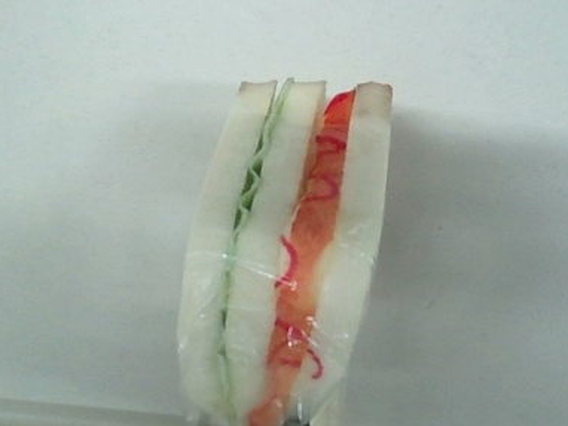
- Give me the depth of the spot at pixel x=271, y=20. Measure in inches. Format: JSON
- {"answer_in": 8.6}
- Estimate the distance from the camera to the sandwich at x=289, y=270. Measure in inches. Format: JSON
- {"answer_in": 5.6}
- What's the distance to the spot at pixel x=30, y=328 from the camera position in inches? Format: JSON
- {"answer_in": 10.5}
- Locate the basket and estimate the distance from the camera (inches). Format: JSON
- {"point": null, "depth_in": null}
